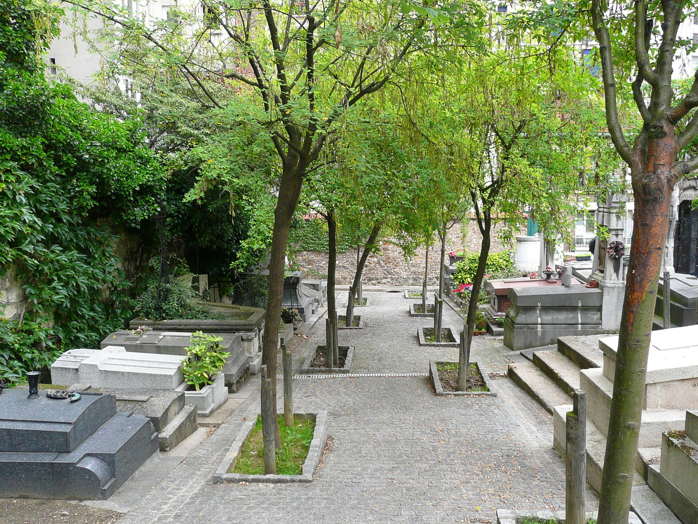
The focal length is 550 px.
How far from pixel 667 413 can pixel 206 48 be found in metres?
7.31

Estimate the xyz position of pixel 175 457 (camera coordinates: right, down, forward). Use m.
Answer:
(-2.03, 2.30, 6.51)

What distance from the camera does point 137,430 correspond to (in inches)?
236

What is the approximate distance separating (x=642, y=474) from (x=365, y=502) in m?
2.69

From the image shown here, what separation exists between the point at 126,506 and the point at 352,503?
211cm

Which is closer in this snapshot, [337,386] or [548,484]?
[548,484]

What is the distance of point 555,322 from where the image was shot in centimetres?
1169

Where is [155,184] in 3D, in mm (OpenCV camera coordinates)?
(-3839, -1528, 11011)

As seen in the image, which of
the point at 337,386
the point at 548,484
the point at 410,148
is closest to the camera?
the point at 548,484

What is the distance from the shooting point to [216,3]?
21.9ft

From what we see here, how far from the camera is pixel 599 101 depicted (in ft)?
32.3

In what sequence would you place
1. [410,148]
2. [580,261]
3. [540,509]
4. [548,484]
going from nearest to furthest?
1. [540,509]
2. [548,484]
3. [410,148]
4. [580,261]

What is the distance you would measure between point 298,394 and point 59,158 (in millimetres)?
5806

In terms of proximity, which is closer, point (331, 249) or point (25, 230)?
point (25, 230)

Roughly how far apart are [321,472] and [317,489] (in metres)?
0.43

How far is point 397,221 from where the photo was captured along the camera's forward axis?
1091cm

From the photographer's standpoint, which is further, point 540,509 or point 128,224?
point 128,224

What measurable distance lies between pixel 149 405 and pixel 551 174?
22.5ft

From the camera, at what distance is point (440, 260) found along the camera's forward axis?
25658mm

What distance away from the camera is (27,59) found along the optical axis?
31.5 ft

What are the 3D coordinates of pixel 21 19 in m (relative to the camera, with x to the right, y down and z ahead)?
(-5.48, -4.05, 9.36)

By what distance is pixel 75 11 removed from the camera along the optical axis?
607 centimetres

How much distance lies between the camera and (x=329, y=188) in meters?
10.1
